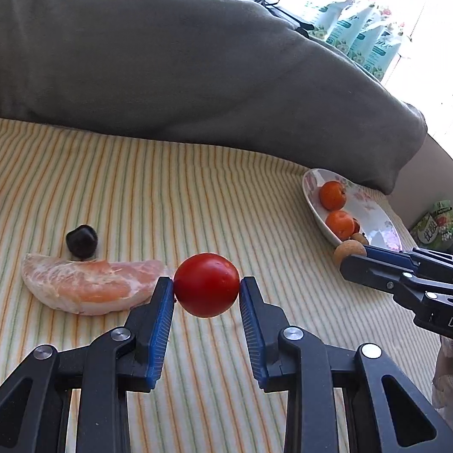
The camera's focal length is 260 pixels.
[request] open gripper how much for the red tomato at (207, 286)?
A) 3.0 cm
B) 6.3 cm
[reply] A
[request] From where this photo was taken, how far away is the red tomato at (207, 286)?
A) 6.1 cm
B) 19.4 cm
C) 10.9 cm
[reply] C
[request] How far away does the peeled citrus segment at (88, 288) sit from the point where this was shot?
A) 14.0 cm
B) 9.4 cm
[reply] A
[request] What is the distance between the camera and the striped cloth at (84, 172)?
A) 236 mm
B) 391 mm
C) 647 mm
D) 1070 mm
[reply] A
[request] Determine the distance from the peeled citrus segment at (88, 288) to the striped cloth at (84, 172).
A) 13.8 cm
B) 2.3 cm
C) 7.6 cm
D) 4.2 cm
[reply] A
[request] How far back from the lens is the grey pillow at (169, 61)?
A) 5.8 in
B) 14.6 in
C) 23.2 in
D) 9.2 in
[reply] D
